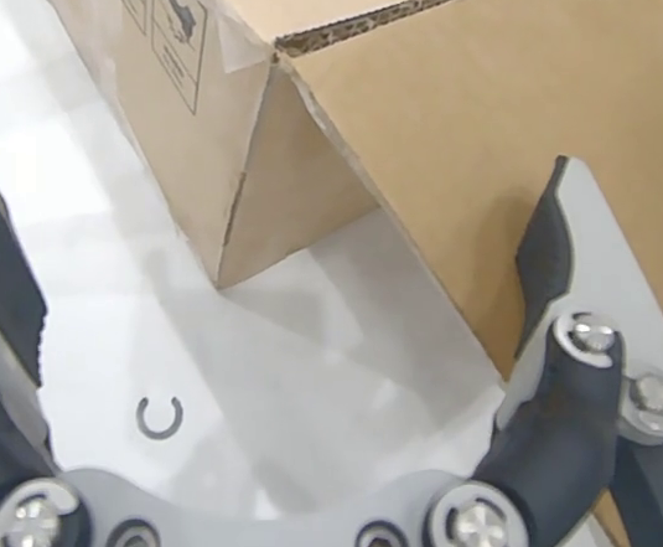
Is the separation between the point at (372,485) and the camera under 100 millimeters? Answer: no
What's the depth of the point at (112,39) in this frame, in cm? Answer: 22.7 centimeters
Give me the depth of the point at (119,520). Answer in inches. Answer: 2.6 inches
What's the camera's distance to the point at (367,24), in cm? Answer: 14.4 centimeters
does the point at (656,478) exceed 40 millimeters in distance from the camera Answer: yes
